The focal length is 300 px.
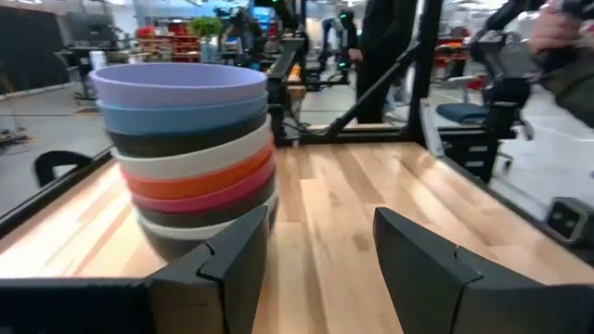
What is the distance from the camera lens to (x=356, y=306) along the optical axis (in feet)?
0.97

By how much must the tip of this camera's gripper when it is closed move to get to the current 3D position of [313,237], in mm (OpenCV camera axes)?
(9, 71, 294)

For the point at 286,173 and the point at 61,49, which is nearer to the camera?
the point at 286,173

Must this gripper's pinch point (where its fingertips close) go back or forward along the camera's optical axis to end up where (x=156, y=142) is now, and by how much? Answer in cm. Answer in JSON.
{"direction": "forward", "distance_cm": 11.4}

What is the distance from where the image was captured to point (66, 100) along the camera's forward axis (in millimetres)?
4942

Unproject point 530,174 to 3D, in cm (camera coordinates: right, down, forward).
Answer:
(219.3, 5.0, 281.8)

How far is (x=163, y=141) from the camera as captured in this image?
0.22 meters

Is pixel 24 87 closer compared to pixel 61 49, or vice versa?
pixel 24 87

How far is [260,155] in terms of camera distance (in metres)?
0.28

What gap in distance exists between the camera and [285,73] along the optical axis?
72.1 cm

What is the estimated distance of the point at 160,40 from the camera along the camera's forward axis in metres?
4.36

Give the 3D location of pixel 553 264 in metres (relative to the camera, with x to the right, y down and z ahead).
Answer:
(0.300, 0.112, 0.350)

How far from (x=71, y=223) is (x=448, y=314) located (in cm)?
51.8

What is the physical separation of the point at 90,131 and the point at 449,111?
4.21 m

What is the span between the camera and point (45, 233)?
0.41m

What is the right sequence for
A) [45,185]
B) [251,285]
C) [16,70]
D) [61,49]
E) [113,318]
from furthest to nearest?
[61,49], [16,70], [45,185], [251,285], [113,318]

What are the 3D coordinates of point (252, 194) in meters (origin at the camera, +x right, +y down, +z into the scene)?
(-0.043, 0.023, 0.283)

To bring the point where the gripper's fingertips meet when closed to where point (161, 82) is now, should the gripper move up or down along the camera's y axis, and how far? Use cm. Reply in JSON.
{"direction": "up", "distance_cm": 11.2}

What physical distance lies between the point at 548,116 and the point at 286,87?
497.3 cm

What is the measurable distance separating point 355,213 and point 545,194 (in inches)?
109.37

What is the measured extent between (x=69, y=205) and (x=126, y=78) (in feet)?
1.03

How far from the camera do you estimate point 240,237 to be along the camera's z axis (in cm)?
8.0

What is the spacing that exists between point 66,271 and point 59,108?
549.2 cm

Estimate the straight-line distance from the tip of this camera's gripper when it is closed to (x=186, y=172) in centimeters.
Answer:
16.2

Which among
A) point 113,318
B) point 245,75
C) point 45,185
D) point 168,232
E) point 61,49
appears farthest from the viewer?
point 61,49

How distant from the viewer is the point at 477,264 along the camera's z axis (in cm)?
6.4

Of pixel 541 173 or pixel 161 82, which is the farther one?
pixel 541 173
